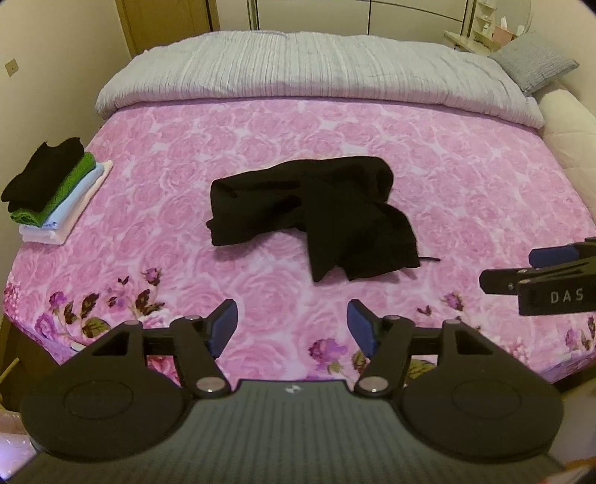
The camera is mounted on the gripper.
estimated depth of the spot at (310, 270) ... 52.9 cm.
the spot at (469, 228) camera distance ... 56.5 cm.
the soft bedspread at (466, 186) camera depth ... 64.1 cm.
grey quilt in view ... Yes.
